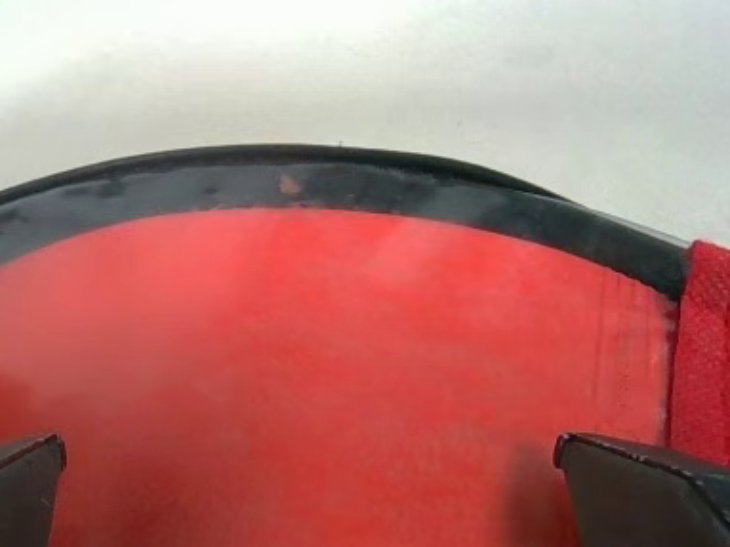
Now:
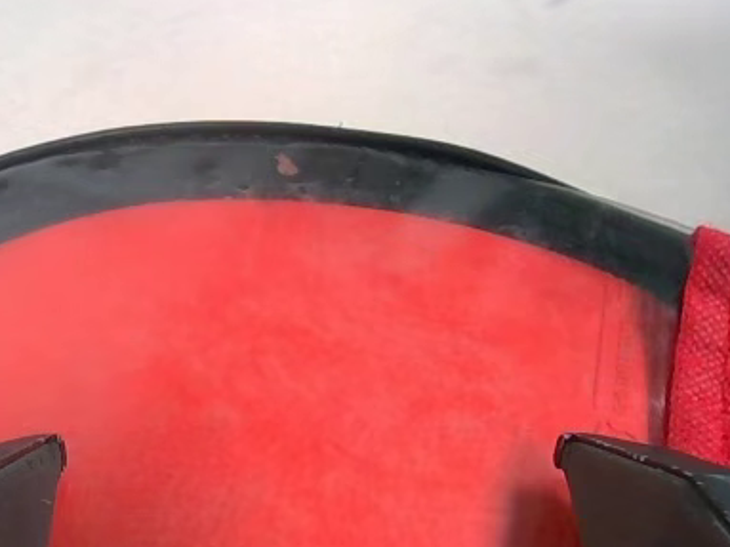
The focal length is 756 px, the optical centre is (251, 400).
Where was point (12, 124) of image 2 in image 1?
[26, 157]
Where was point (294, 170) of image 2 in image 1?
[296, 189]
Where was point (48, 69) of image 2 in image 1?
[61, 103]
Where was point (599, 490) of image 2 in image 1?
on the gripper
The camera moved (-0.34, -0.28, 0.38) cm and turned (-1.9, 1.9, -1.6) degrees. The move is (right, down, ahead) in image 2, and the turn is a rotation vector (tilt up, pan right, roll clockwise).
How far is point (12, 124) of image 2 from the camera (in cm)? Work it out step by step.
Same point in image 1: (26, 157)
Lens distortion: small
With the camera's turn undone = (26, 157) rotated by (1.9, -1.9, 1.6) degrees = (3, 120)
Parallax in x = 3 - 12 = -9 px, too small to triangulate
Depth by eye ~ 21.5 cm
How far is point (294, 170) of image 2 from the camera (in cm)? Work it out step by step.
Same point in image 1: (296, 189)
Lens distortion: small
With the camera's turn undone = (296, 189) rotated by (1.9, -1.9, 1.6) degrees = (277, 163)
Parallax in x = 277 - 294 = -17 px
Pixels from centre = 277 - 251 = 26 px
Depth = (focal length * move right - pixels from centre * move ahead) / parallax = (756 * (-0.34) - 26 * 0.38) / (-17) = (-257.04 - 9.88) / (-17) = -266.92 / (-17) = 15.7 cm
